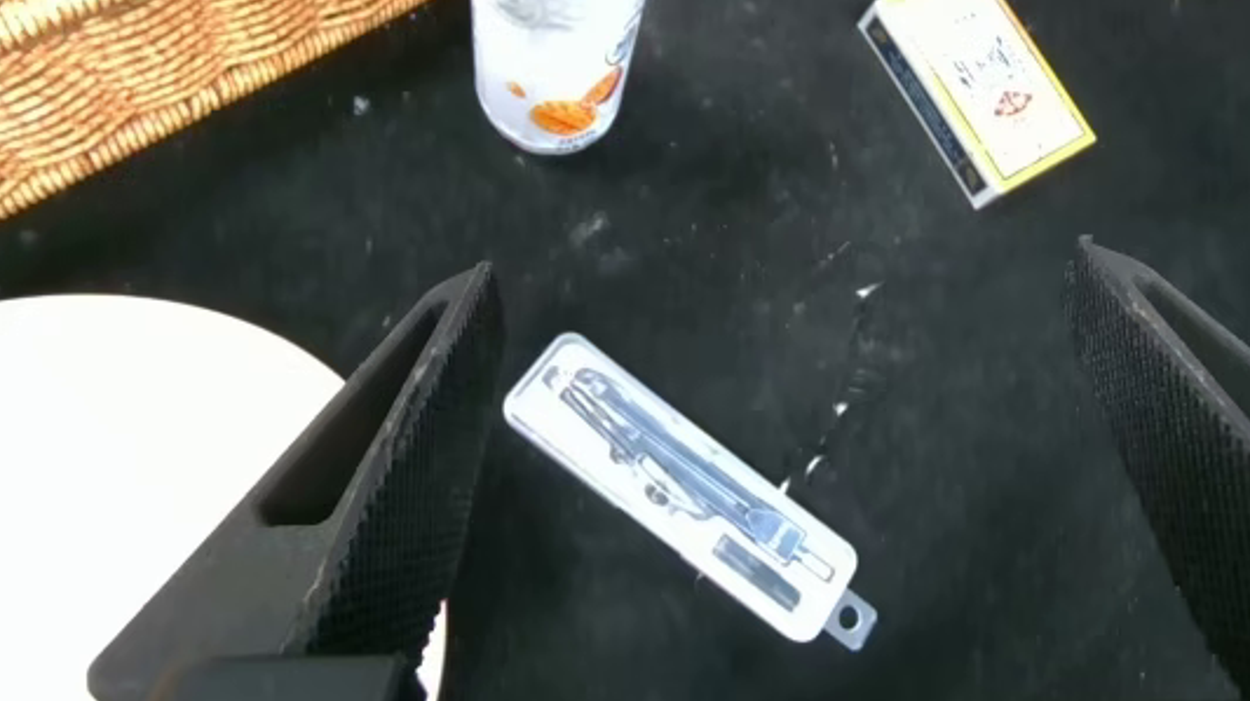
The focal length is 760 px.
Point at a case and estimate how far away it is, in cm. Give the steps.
Pixel: (678, 481)
Endpoints: (530, 369), (841, 610)
Size in pixels = sqrt((841 - 530)^2 + (610 - 369)^2) = 393 px
True size ≈ 12.7 cm
Distance from the camera = focal length * true size / size in pixels = 760 * 12.7 / 393 = 24.6 cm
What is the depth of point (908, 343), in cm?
29.3
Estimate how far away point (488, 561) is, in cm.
23.2
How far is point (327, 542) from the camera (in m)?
0.073
